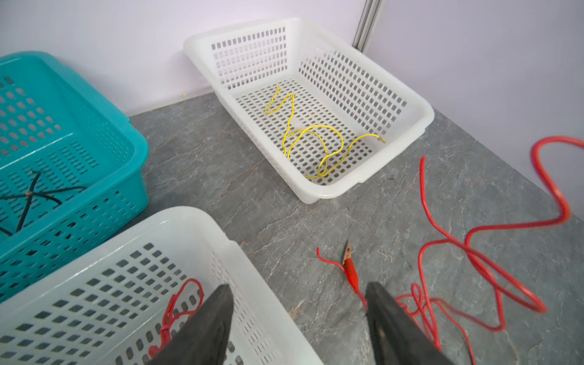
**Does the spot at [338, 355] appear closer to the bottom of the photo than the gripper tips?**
Yes.

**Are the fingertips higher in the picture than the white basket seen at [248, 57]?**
No.

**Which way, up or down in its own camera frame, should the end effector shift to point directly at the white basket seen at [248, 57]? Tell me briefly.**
It's up.

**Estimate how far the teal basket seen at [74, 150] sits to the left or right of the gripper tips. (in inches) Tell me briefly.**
My estimate is 13.5 in to the left.

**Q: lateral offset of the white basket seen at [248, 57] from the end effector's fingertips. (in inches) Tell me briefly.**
Probably 3.5 in to the left.

